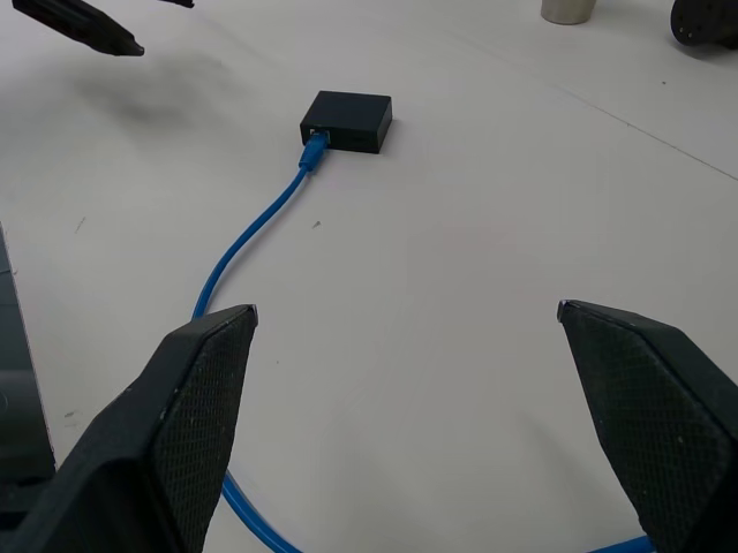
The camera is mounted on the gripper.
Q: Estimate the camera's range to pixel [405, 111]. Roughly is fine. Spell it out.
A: three hundred thirty-four millimetres
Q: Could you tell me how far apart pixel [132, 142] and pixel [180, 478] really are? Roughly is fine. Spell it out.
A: three hundred twenty-eight millimetres
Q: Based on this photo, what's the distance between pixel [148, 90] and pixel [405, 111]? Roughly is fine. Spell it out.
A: two hundred twelve millimetres
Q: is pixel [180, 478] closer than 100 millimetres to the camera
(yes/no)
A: yes
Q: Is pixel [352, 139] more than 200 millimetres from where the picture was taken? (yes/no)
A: yes
